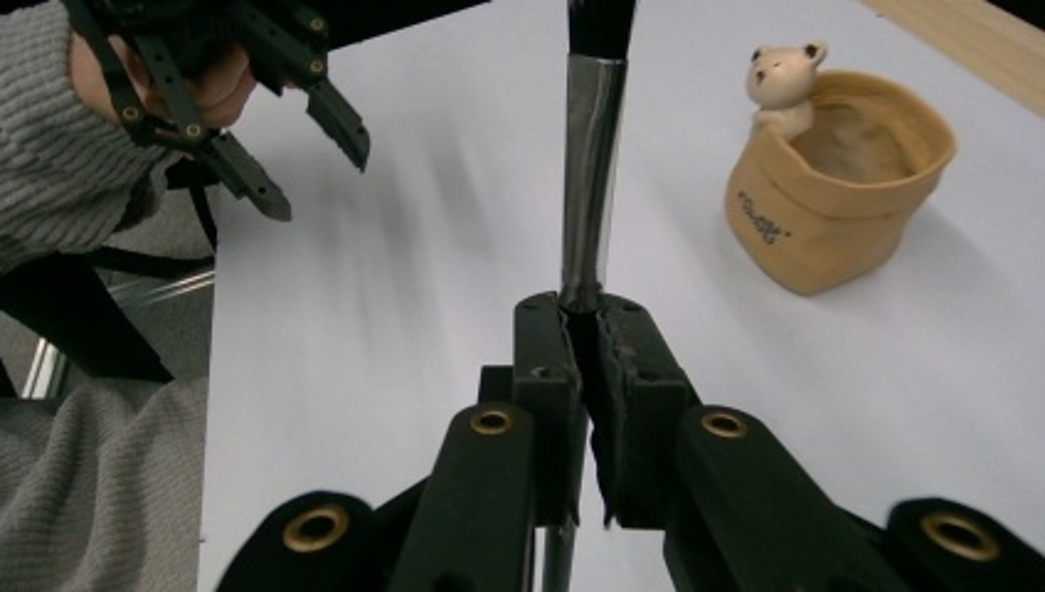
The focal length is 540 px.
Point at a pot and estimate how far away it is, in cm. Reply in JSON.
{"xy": [839, 186], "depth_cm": 21.1}
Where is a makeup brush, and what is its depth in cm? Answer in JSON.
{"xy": [592, 173], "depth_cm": 8.3}
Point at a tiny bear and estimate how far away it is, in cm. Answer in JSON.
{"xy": [782, 82], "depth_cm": 21.9}
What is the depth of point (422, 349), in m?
0.294
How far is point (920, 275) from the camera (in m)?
0.266
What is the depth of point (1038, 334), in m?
0.240
